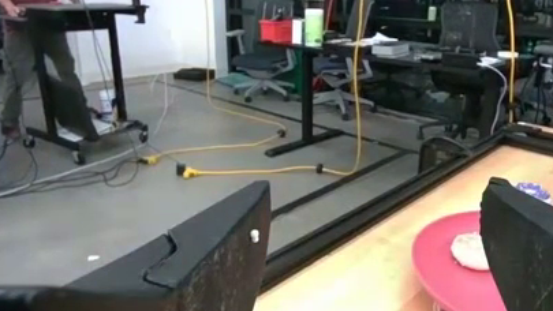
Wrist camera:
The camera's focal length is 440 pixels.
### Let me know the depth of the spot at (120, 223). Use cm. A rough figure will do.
232 cm

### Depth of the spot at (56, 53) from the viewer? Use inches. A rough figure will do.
123 in

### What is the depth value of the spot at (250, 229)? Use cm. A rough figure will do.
9 cm

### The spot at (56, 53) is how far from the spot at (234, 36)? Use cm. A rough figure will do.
228 cm

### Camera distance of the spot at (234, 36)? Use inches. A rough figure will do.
200 in

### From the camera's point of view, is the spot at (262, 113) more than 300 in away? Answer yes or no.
no

